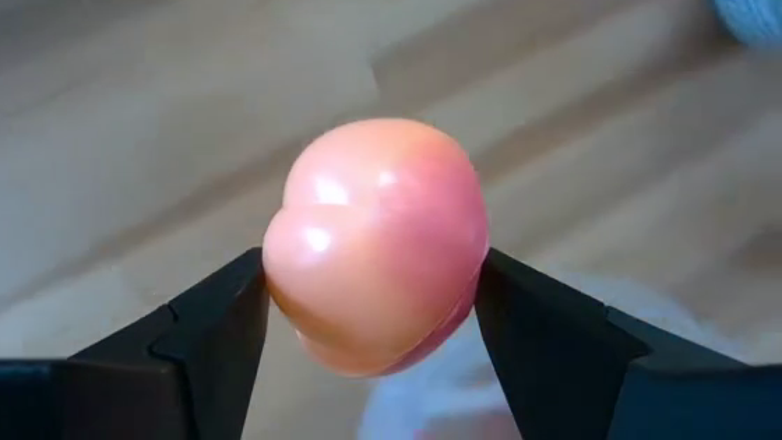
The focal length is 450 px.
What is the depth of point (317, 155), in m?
0.10
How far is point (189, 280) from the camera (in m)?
0.17
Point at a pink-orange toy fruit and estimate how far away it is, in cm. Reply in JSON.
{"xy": [377, 236], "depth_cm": 8.4}
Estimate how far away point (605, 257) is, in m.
0.22
